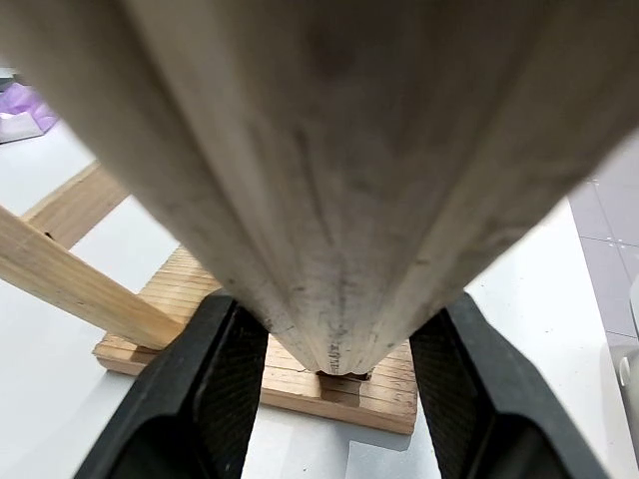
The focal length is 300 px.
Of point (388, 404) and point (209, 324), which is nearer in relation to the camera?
point (209, 324)

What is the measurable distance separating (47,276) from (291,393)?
5.70 inches

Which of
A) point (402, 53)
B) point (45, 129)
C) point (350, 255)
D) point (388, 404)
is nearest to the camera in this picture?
point (402, 53)

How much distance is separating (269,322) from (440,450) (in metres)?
0.05

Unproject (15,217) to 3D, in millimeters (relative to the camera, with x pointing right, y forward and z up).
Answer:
(-135, 130, 18)

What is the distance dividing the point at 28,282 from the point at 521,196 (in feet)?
0.65

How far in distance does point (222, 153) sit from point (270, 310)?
0.04m

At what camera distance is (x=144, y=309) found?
7.49 inches

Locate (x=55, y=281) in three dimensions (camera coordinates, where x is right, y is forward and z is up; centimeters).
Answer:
(-13.4, 14.8, -1.1)

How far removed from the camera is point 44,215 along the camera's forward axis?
0.465 ft

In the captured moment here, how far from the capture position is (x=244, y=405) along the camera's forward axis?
0.07 m

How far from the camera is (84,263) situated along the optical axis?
15.8 centimetres

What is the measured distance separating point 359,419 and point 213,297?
158mm

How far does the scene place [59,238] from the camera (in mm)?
148

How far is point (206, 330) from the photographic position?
0.211 feet

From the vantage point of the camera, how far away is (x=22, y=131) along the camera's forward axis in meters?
0.53

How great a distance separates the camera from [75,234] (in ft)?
0.52

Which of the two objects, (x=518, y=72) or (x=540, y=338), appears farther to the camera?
(x=540, y=338)

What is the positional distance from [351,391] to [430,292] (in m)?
0.15

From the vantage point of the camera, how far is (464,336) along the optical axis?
0.06 meters

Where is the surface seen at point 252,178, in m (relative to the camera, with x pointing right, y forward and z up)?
(-0.010, 0.040, 0.011)

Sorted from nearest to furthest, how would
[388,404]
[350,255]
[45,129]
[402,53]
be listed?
[402,53], [350,255], [388,404], [45,129]
